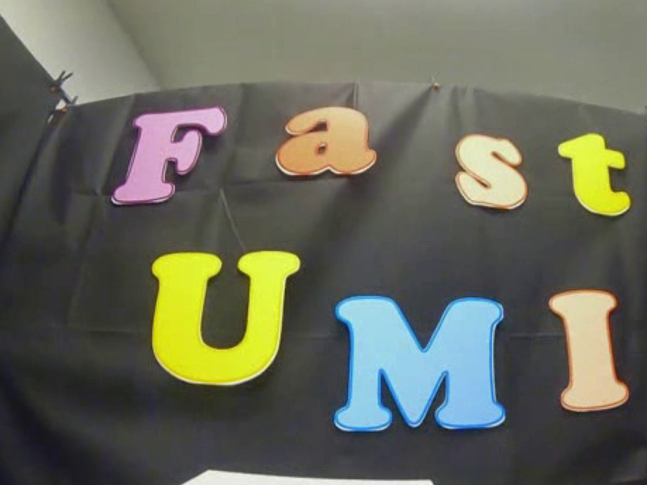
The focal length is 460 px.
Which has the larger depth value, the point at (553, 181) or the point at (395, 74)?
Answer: The point at (395, 74).
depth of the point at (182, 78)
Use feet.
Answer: 8.5ft.
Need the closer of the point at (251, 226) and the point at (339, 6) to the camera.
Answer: The point at (251, 226).
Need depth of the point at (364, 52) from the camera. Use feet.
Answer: 7.7ft.
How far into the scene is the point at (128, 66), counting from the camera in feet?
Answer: 7.6ft.
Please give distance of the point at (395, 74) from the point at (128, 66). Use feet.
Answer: 5.0ft.
